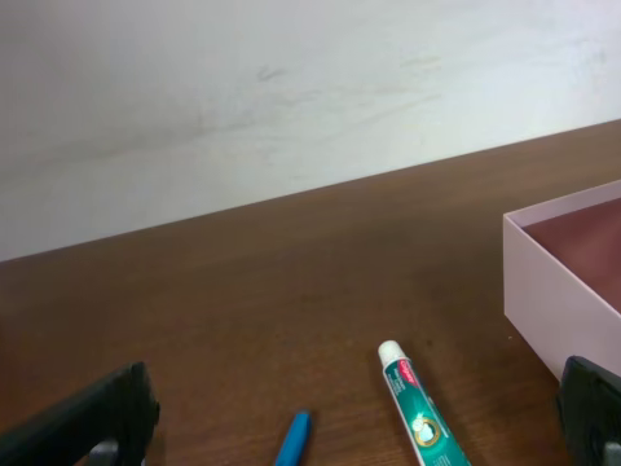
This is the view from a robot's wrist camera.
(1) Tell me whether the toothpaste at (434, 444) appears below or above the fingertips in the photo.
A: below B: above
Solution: A
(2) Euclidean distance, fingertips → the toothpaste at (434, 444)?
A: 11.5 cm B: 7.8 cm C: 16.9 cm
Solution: C
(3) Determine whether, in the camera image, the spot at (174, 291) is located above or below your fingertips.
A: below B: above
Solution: B
